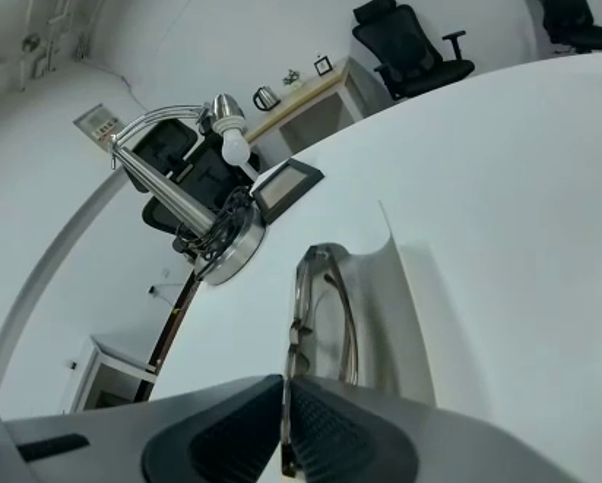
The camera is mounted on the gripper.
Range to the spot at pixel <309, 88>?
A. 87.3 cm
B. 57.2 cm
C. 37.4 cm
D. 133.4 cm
D. 133.4 cm
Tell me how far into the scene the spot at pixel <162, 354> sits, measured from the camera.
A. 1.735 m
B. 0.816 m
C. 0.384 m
A. 1.735 m
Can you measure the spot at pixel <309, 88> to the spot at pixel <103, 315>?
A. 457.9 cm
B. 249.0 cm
B. 249.0 cm
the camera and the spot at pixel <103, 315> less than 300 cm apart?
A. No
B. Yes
B. Yes
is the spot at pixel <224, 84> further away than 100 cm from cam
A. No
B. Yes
B. Yes
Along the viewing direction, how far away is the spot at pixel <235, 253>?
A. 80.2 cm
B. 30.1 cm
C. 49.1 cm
B. 30.1 cm
